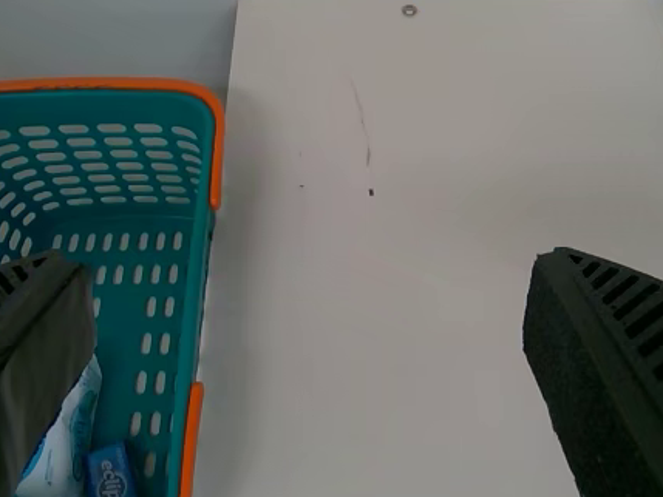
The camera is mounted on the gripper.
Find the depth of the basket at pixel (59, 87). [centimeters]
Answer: 50.0cm.
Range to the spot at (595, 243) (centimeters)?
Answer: 47.8cm.
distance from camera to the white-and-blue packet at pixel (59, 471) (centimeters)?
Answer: 50.6cm.
